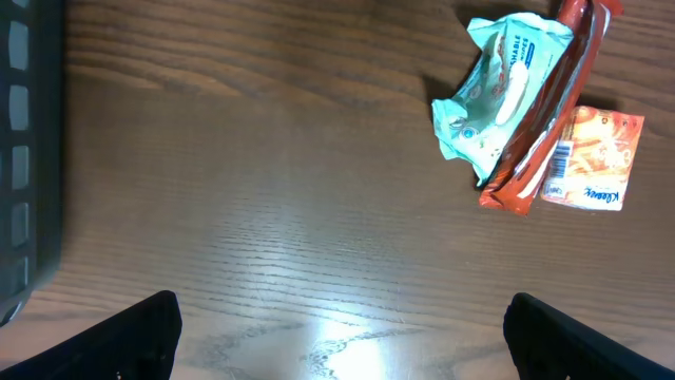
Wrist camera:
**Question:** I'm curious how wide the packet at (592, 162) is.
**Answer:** 55 mm

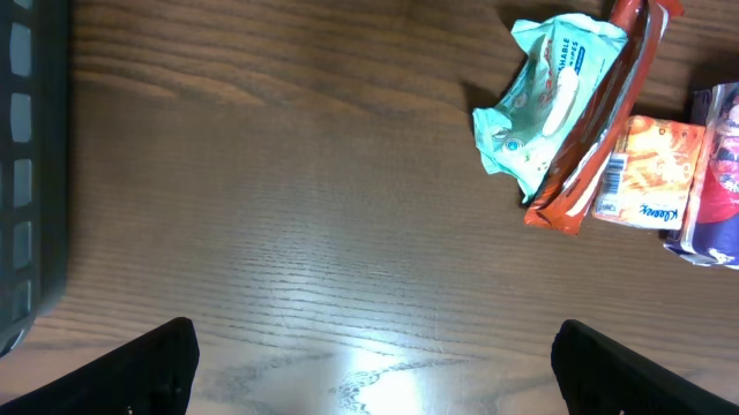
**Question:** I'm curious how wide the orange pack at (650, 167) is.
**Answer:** 56 mm

